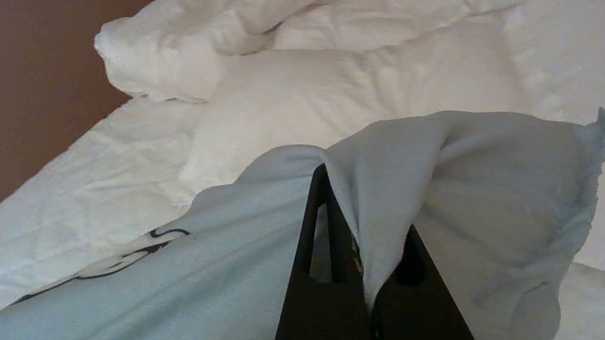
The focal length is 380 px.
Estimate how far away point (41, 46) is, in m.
1.668
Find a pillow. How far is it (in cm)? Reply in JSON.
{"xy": [297, 96], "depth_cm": 77.3}
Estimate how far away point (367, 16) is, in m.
1.104
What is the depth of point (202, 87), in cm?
105.3
